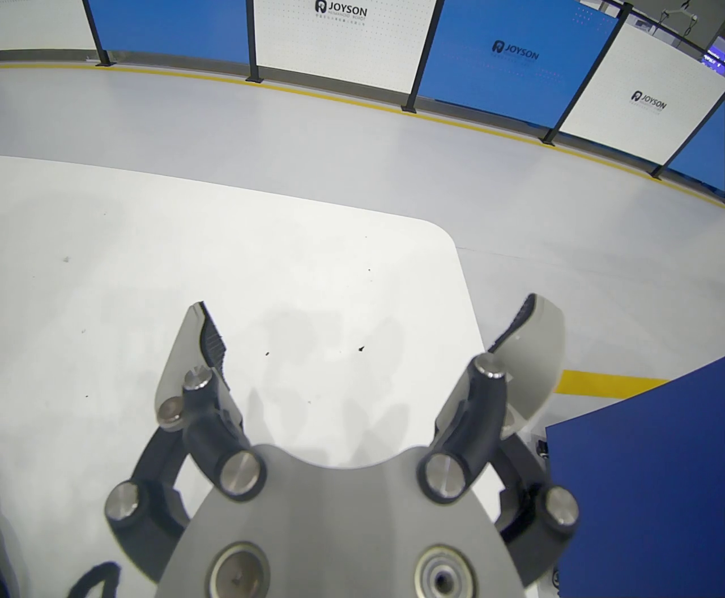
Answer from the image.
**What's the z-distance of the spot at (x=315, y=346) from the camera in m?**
0.3 meters

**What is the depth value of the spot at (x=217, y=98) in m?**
2.1 meters

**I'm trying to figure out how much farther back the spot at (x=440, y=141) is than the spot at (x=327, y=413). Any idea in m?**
1.9 meters

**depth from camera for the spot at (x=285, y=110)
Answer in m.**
2.1 meters

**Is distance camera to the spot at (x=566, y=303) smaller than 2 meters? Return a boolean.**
true

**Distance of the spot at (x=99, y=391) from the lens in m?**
0.2 meters

